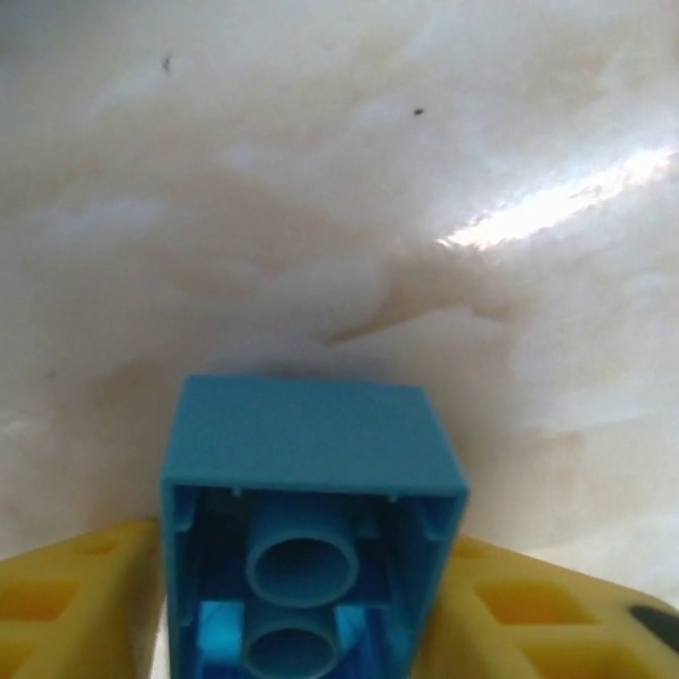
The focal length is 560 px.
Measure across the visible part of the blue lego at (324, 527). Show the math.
Real size ~ 3.1 cm
Opposite edges: (163, 527), (457, 527)
Size in the image = 457 - 163 = 294 px
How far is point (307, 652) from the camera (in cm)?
7.4
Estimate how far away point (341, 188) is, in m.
0.065
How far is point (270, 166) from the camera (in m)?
0.064
